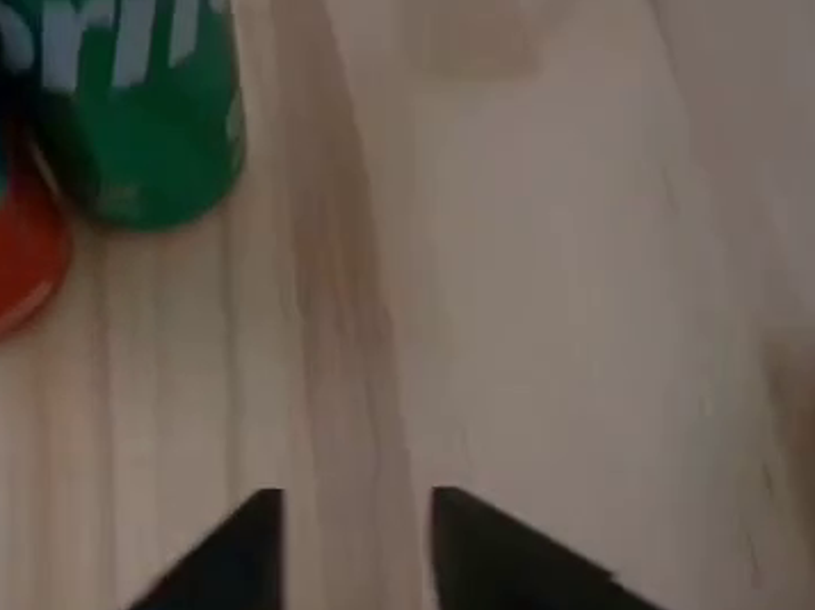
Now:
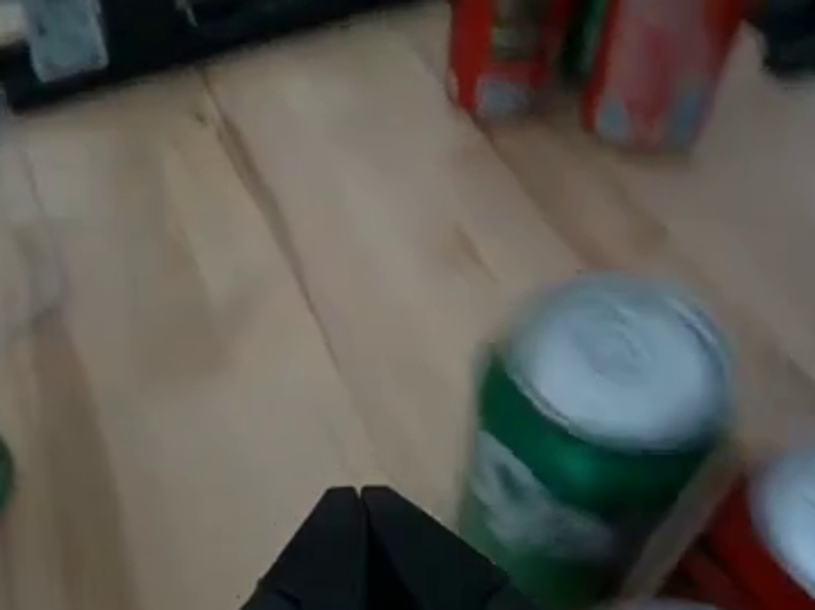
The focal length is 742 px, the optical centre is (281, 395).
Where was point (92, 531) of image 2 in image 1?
[336, 246]
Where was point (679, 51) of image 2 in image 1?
out of view
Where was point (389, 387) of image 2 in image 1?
[756, 151]
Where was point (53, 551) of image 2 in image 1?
[283, 260]
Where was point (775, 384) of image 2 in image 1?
out of view
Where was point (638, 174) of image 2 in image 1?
out of view
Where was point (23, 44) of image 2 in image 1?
out of view
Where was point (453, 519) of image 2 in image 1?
out of view
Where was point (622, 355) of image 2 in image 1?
out of view
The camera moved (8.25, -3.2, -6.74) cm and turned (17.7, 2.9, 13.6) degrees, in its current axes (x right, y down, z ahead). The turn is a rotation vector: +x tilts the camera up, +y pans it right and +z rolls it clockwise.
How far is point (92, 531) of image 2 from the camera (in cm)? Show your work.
Match in image 1: (336, 246)
Lens distortion: small
Without the rotation = (336, 246) rotated by (-17.7, -2.9, -13.6) degrees = (289, 471)
Parallax in x = 289 - 92 = 197 px
Pixels from centre = 289 - 281 = 8 px
Depth = (focal length * move right - pixels from centre * move ahead) / parallax = (742 * 8.25 - 8 * (-6.74)) / 197 = (6121.5 - (-53.92)) / 197 = 6175.42 / 197 = 31.3 cm
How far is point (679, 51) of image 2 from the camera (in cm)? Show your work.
Match in image 1: out of view, so can't triangulate
Depth ~ 35.5 cm
